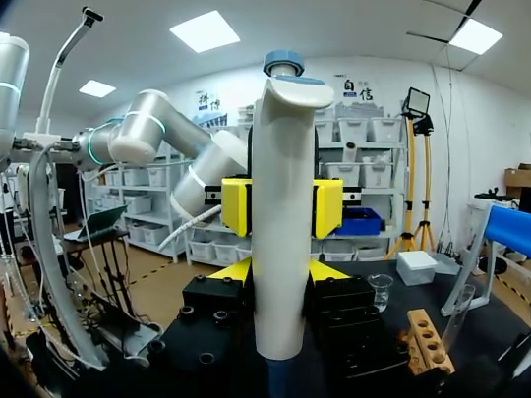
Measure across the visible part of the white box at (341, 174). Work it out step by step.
True size ≈ 27.2 cm
Opposite edges: (328, 174), (359, 174)
Apparent size = 359 - 328 = 31 px
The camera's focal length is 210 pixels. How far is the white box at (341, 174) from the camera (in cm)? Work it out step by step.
Distance = focal length * true size / apparent size = 210 * 27.2 / 31 = 184.3 cm
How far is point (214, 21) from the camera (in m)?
1.49
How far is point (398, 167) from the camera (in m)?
1.98
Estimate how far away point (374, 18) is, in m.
1.40
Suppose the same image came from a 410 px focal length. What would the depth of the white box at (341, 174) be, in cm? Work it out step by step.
Distance = focal length * true size / apparent size = 410 * 27.2 / 31 = 359.7 cm
